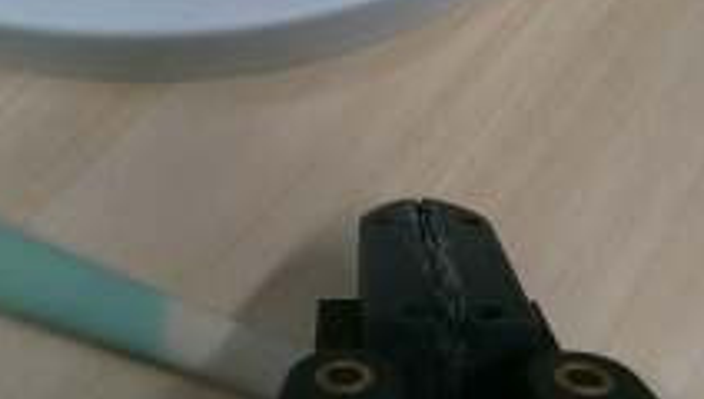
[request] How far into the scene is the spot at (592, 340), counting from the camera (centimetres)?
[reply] 11.5
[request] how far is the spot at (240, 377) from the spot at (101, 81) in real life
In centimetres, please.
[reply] 5.5
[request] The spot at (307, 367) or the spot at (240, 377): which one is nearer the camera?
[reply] spot at (307, 367)
